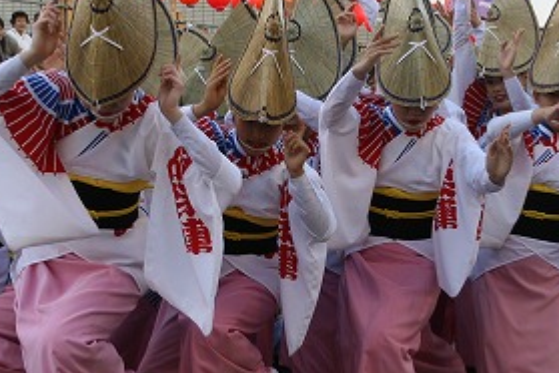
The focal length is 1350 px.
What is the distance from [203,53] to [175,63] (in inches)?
82.0

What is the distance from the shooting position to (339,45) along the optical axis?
5.97m

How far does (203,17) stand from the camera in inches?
727

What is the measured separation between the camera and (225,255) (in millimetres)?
5193

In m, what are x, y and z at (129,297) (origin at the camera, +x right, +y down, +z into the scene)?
(-0.51, 0.38, 4.57)

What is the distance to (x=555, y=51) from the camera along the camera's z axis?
5.87m

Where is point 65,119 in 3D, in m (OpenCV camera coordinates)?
(-0.72, -0.22, 4.53)

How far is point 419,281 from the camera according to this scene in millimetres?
5303

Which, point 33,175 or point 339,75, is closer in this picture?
point 33,175

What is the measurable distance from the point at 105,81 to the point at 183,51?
243 centimetres

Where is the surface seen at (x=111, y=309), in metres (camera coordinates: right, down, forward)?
(-0.56, 0.41, 4.45)

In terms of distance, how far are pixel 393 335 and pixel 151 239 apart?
3.49ft

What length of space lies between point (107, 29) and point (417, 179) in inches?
61.5

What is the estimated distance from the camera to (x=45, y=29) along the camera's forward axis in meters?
4.31

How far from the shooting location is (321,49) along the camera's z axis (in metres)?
5.94

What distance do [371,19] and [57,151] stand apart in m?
2.30

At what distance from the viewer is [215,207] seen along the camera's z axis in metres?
4.70

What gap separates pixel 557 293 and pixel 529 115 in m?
0.86

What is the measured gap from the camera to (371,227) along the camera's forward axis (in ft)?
17.8

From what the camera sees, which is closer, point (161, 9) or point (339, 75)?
point (161, 9)

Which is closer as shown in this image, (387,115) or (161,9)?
(161,9)
